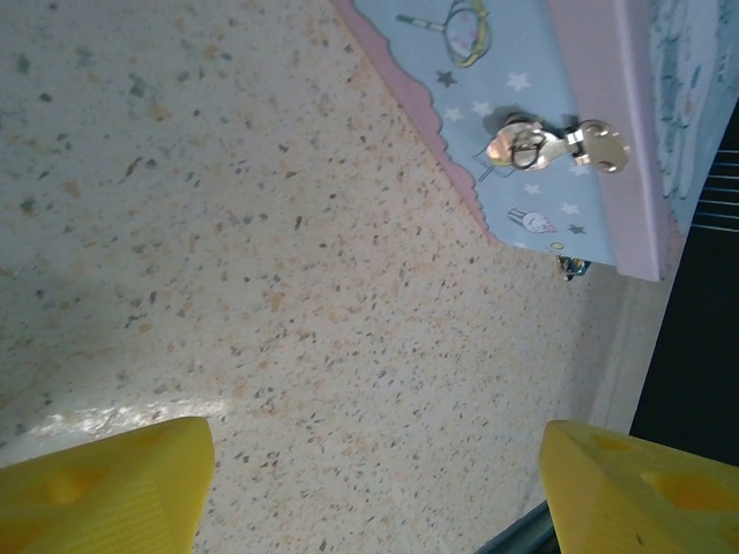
Based on this photo, what's the distance between the surface at [53, 46] and the surface at [133, 376]?
[A] 72 mm
[B] 108 mm
-> A
Less than 74 mm from the camera: is that where the surface at [133, 376] is?
[A] Yes
[B] No
-> B
Tell me the distance from the viewpoint to the surface at [38, 263].
[A] 90 mm
[B] 334 mm
[C] 174 mm
-> A
What is the distance between the camera and the surface at [67, 17]?
[A] 85 mm
[B] 42 mm
-> A
Camera-wise, the surface at [649, 459] or the surface at [460, 245], which is closer?
[A] the surface at [460, 245]
[B] the surface at [649, 459]
-> B
Tell me how far into the scene the surface at [53, 46] sits, measured from the camera.
[A] 52 mm
[B] 84 mm
-> B
How far away from the viewer does the surface at [56, 381] sit?
[A] 31 mm
[B] 55 mm
[C] 97 mm
[D] 17 mm
-> C
